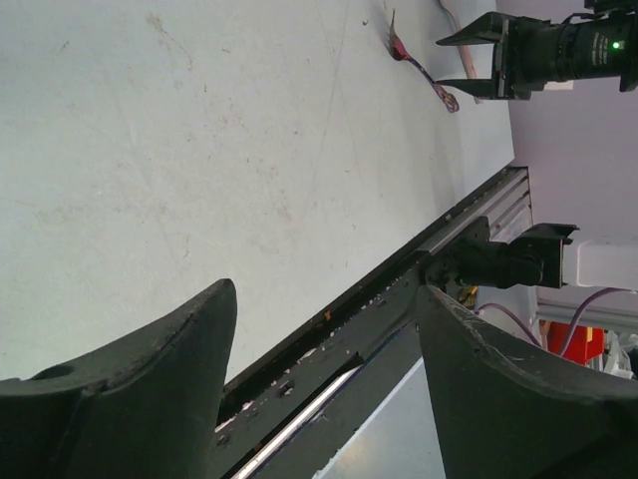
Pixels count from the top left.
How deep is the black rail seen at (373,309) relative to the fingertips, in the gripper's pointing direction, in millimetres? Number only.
164
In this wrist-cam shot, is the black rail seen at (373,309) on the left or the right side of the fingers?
right
